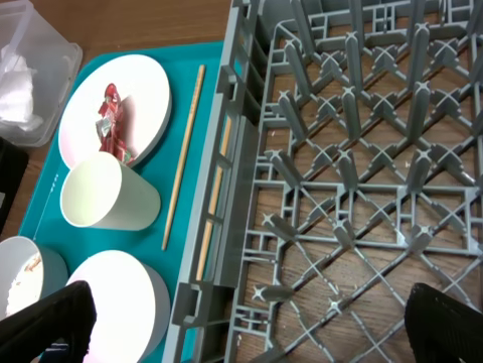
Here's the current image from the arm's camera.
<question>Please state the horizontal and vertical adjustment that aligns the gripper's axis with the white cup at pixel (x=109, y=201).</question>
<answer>The gripper should go 5.4in left and 3.2in down.</answer>
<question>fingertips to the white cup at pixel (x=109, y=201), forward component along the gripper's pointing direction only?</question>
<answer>It's 8.2in.</answer>
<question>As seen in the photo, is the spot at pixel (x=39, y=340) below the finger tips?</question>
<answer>Yes.</answer>
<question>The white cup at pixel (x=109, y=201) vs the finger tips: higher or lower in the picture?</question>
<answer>In the picture, the white cup at pixel (x=109, y=201) appears higher than the finger tips.</answer>
